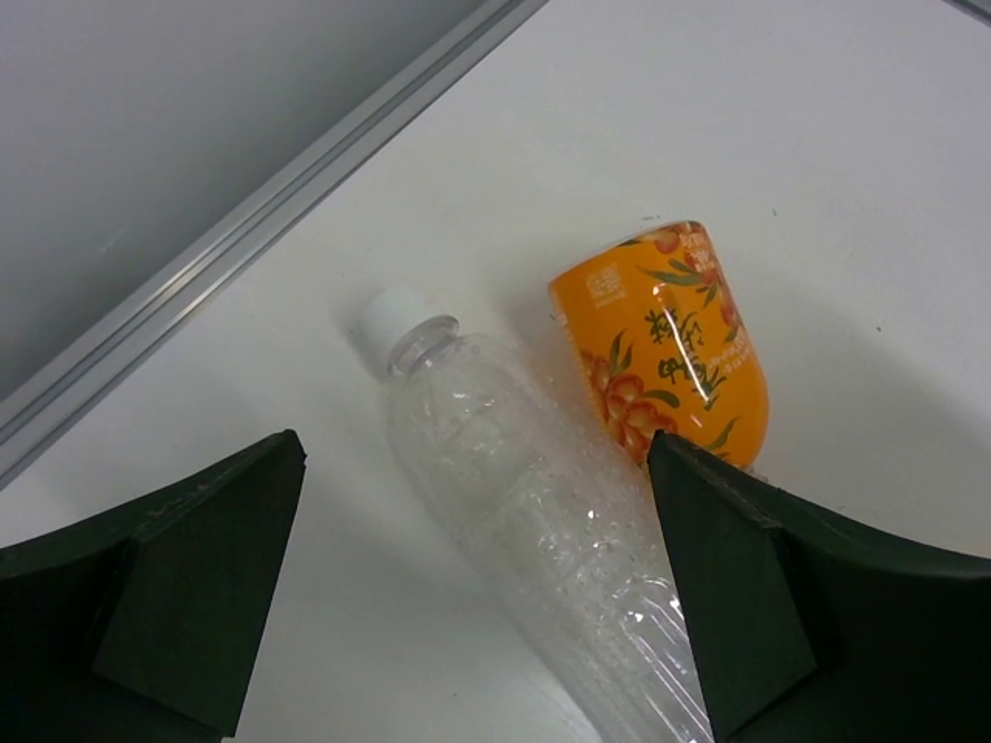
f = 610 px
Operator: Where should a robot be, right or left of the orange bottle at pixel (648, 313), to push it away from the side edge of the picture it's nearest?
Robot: Right
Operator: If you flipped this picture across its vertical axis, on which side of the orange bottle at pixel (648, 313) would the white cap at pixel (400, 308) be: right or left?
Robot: Right
